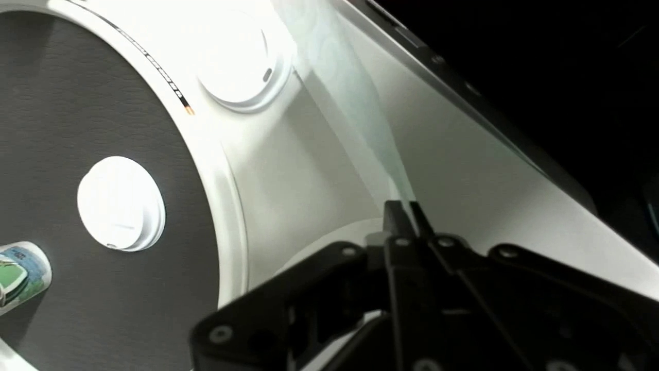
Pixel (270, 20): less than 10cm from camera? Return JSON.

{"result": false}

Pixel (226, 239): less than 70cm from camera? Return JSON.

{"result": true}

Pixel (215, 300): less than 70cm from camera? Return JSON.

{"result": true}

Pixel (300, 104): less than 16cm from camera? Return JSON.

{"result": false}

